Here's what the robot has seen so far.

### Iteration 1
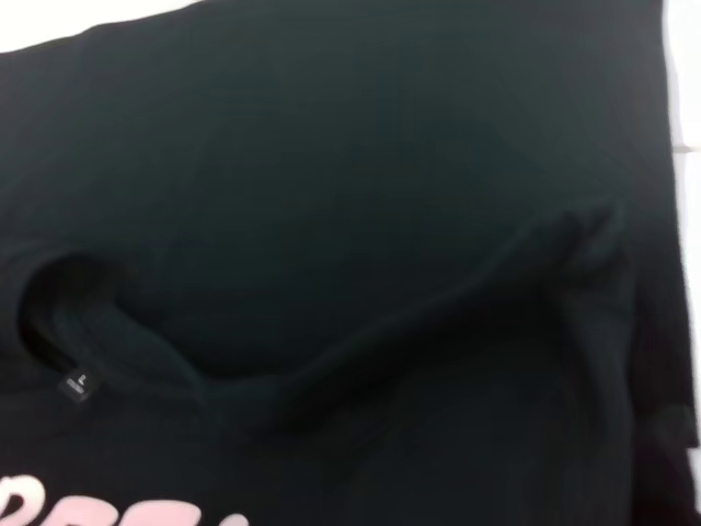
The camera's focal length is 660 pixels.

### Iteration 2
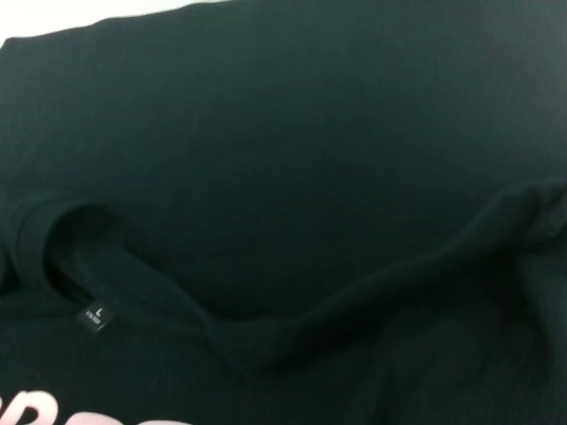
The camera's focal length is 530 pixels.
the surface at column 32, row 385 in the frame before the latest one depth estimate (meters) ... 0.329
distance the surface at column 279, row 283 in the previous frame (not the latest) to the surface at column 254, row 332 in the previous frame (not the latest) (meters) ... 0.028
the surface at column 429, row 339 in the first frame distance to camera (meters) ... 0.264
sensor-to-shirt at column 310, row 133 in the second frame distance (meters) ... 0.348
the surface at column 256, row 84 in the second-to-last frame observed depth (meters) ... 0.426
